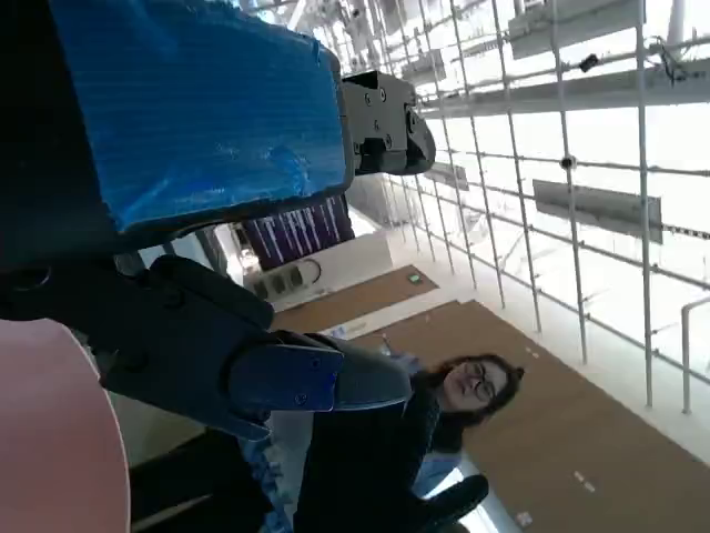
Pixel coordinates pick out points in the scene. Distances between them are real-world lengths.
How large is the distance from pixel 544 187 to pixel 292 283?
313.2 centimetres

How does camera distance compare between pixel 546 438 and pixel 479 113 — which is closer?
pixel 546 438

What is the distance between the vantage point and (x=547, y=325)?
358.6 cm

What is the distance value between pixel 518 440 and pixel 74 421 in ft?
8.79

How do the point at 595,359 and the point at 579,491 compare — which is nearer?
the point at 579,491

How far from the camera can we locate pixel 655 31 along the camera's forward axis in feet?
7.21

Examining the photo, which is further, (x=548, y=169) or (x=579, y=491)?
(x=548, y=169)

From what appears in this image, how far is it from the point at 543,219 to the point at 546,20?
1.46 meters

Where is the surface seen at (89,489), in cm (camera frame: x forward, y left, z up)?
(30.8, 18.9, -15.7)

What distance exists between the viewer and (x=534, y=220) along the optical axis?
12.062 ft

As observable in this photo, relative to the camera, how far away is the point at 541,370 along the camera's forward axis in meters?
3.05

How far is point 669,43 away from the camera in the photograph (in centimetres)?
215.0

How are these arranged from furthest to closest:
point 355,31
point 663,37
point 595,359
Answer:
point 355,31 > point 595,359 > point 663,37

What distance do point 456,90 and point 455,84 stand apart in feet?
0.17

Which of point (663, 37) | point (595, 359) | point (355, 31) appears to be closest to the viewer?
point (663, 37)

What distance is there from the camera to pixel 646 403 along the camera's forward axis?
104.31 inches

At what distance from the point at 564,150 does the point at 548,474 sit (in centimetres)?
214.6

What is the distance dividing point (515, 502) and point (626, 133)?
2.19 metres

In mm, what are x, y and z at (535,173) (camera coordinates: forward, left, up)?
(3461, -1451, 763)

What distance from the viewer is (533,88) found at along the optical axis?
3125 mm

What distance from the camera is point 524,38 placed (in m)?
3.02

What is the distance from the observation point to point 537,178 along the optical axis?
3461mm

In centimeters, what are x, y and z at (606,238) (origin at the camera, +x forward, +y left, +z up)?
(303.5, -177.5, 21.9)
